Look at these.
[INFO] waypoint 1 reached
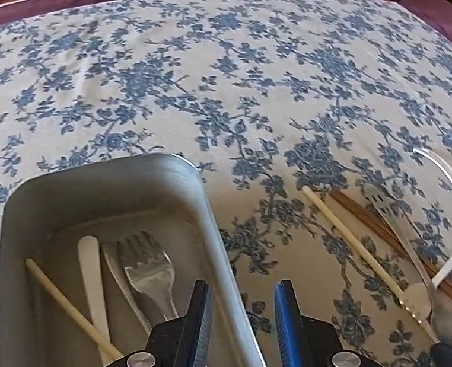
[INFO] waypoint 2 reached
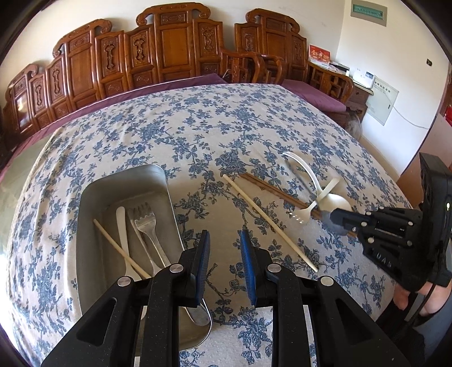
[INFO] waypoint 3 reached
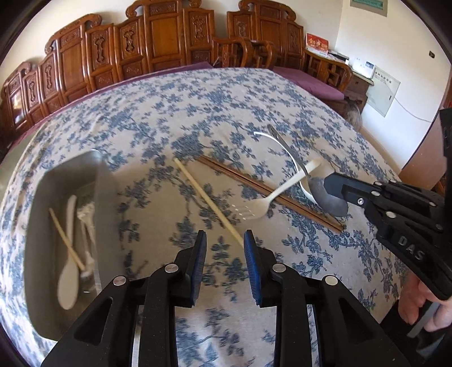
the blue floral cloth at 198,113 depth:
30.7 cm
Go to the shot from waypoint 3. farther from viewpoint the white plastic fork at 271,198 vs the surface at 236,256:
the white plastic fork at 271,198
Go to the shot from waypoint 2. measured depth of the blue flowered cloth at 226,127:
35.8 cm
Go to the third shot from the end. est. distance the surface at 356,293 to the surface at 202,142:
17.5 cm
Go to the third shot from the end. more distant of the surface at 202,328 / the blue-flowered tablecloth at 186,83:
the blue-flowered tablecloth at 186,83
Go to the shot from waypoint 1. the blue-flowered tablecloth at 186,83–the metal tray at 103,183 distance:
18.6 cm
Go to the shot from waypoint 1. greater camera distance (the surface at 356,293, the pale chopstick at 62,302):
the surface at 356,293
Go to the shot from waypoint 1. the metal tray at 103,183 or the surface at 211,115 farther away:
the surface at 211,115
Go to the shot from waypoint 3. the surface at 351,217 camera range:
18.7 cm
